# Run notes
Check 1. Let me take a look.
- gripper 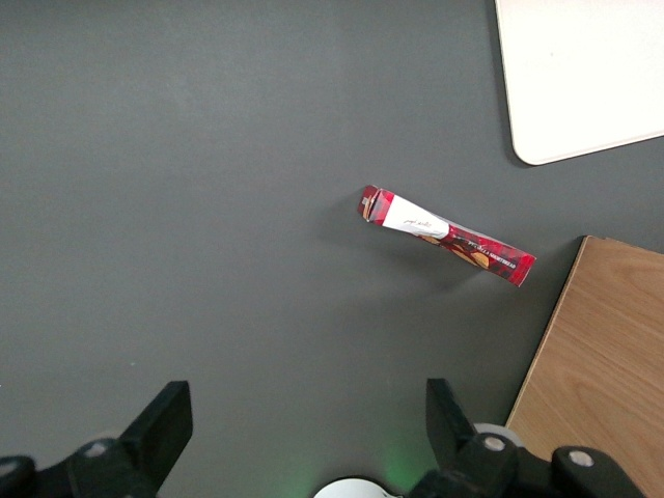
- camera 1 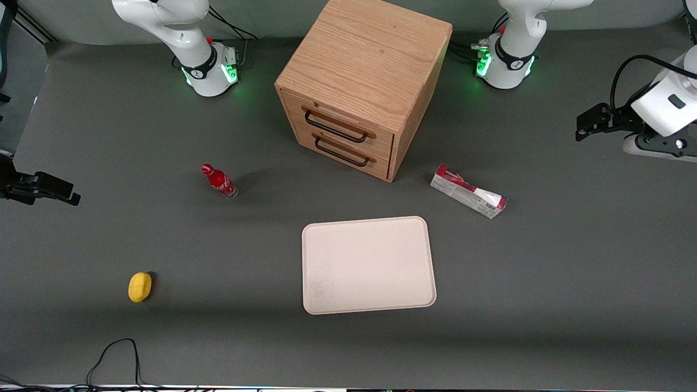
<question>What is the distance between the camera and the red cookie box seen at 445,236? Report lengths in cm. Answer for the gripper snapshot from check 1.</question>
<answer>approximately 47.6 cm</answer>
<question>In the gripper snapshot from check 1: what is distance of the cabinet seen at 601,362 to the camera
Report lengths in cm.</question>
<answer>approximately 49.5 cm</answer>
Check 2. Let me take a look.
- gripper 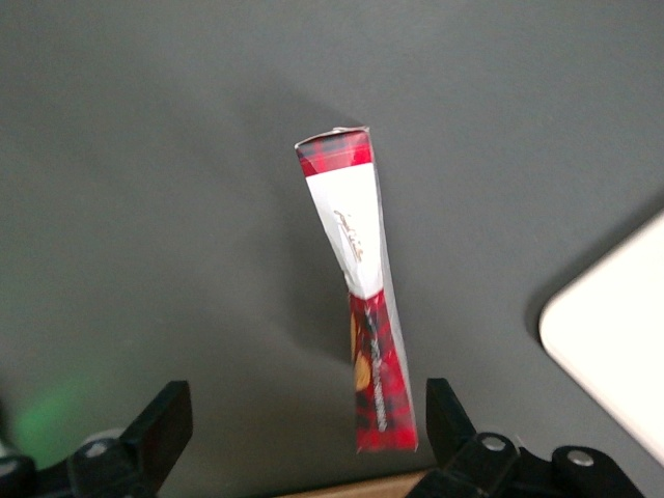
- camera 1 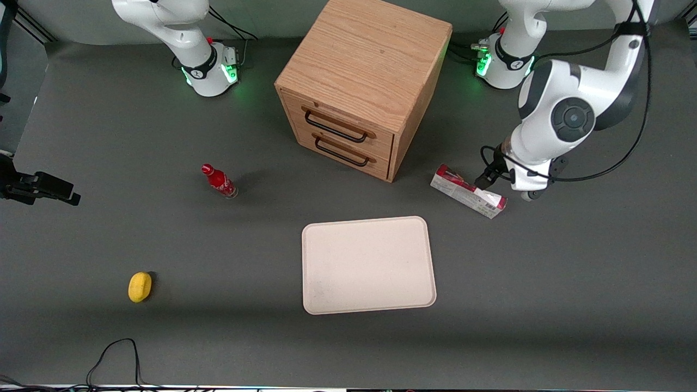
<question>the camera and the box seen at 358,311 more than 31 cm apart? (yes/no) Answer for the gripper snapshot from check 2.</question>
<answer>no</answer>
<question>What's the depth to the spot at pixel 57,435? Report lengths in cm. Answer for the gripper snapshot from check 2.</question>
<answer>approximately 43.4 cm</answer>
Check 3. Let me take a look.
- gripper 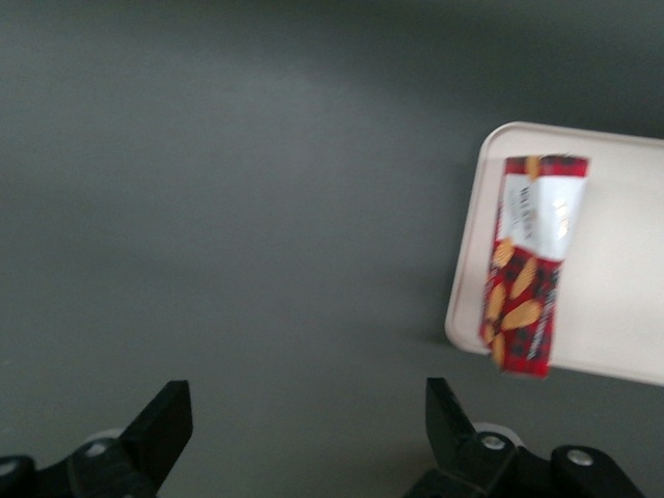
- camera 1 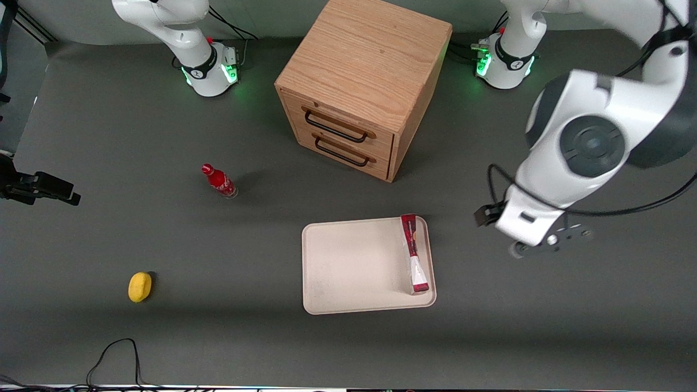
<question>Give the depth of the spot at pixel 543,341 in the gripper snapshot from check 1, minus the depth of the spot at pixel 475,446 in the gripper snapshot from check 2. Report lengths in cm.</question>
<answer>50.3 cm</answer>
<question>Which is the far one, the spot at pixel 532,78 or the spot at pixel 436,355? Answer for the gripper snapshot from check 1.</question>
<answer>the spot at pixel 436,355</answer>
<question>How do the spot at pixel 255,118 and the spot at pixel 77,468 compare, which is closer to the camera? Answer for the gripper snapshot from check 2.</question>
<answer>the spot at pixel 77,468</answer>
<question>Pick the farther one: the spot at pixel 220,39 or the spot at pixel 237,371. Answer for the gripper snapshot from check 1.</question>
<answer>the spot at pixel 237,371</answer>
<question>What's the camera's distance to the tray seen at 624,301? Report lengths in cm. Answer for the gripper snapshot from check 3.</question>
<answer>approximately 45.6 cm</answer>
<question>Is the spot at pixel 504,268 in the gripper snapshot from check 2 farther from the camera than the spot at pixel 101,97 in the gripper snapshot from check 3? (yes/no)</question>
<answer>no</answer>
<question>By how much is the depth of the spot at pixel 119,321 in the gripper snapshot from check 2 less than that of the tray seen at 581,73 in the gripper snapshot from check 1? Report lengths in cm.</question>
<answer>14.5 cm</answer>
